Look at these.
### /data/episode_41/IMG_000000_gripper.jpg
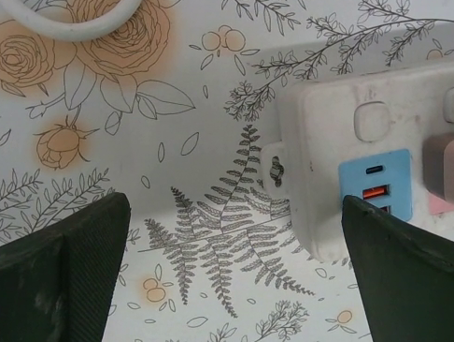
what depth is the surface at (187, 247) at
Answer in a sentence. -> Along the camera's viewing axis, the surface at (187, 247) is 18.0 cm out.
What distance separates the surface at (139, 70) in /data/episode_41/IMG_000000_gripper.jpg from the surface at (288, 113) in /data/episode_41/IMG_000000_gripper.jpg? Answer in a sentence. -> Measured in 3D, the distance from the surface at (139, 70) in /data/episode_41/IMG_000000_gripper.jpg to the surface at (288, 113) in /data/episode_41/IMG_000000_gripper.jpg is 6.6 cm.
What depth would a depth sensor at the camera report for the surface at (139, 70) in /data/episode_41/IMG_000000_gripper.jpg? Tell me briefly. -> The depth of the surface at (139, 70) in /data/episode_41/IMG_000000_gripper.jpg is 15.5 cm.
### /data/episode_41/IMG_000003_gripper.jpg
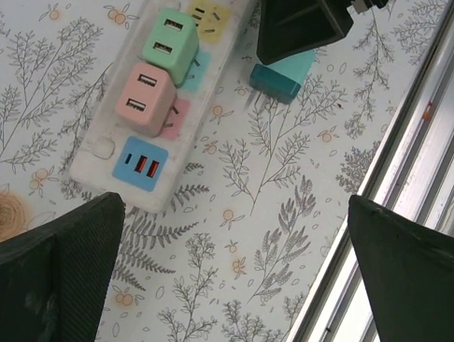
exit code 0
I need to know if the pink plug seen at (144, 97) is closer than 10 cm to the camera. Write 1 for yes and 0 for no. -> 0
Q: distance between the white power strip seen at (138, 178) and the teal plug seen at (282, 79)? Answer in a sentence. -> Going straight from the white power strip seen at (138, 178) to the teal plug seen at (282, 79) covers 13.8 cm.
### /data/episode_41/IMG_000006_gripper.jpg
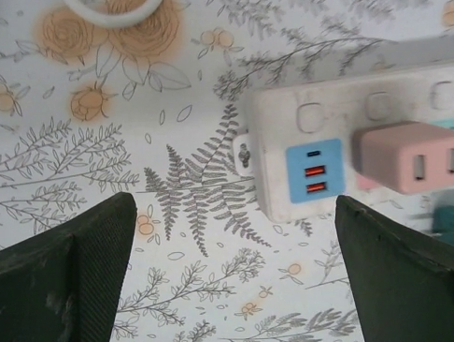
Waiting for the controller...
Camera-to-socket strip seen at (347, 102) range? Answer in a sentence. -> The camera's distance to the socket strip seen at (347, 102) comes out to 20.4 cm.
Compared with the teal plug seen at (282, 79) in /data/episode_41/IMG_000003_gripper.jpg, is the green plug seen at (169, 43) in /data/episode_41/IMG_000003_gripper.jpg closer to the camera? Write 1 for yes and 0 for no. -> 1
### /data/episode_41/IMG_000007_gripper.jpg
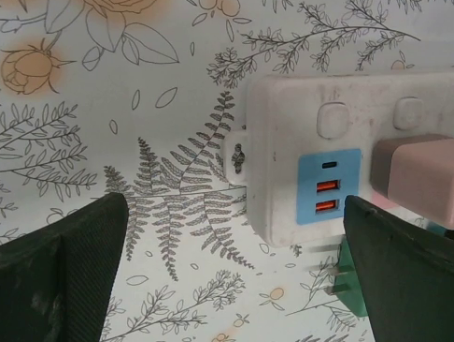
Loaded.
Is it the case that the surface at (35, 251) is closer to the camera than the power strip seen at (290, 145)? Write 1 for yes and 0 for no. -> 1
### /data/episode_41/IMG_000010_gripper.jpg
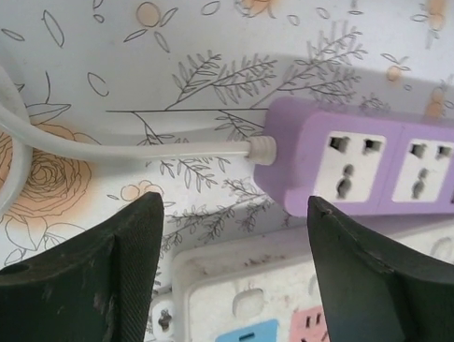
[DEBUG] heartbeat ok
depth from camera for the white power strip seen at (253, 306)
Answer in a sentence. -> The white power strip seen at (253, 306) appears at a camera distance of 17.5 cm.
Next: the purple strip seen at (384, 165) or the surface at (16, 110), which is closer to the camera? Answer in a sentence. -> From the camera's viewpoint, the closer of the purple strip seen at (384, 165) and the surface at (16, 110) is the surface at (16, 110).
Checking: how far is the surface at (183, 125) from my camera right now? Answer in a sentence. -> From where the picture was taken, the surface at (183, 125) is about 16.4 cm away.
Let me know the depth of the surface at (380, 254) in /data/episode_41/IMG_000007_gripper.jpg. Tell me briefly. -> The depth of the surface at (380, 254) in /data/episode_41/IMG_000007_gripper.jpg is 11.2 cm.
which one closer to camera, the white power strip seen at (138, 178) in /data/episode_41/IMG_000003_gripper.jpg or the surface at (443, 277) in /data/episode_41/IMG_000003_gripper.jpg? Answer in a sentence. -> Of the white power strip seen at (138, 178) in /data/episode_41/IMG_000003_gripper.jpg and the surface at (443, 277) in /data/episode_41/IMG_000003_gripper.jpg, the lower depth value goes to the surface at (443, 277) in /data/episode_41/IMG_000003_gripper.jpg.
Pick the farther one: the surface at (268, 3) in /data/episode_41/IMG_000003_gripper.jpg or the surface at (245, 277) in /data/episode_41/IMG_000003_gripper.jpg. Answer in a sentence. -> Looking at the surface at (268, 3) in /data/episode_41/IMG_000003_gripper.jpg and the surface at (245, 277) in /data/episode_41/IMG_000003_gripper.jpg, the one further back is the surface at (245, 277) in /data/episode_41/IMG_000003_gripper.jpg.
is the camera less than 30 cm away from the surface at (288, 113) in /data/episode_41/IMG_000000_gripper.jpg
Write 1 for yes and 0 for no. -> 1
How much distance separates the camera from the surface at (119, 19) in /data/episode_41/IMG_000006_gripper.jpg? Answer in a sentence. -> The surface at (119, 19) in /data/episode_41/IMG_000006_gripper.jpg has a depth from the camera of 19.5 cm.
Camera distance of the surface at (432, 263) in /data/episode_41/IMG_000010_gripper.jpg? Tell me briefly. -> The depth of the surface at (432, 263) in /data/episode_41/IMG_000010_gripper.jpg is 7.9 cm.
